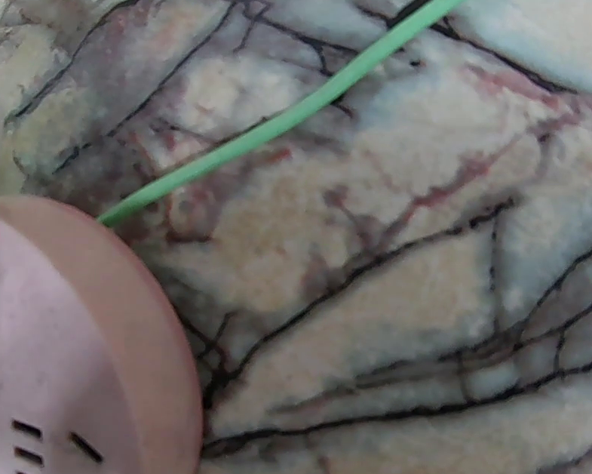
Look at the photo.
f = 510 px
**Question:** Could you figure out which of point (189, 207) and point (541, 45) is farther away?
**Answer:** Point (189, 207).

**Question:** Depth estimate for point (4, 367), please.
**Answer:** 8.2 centimeters.

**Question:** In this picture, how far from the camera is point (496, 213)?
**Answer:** 8.8 centimeters.

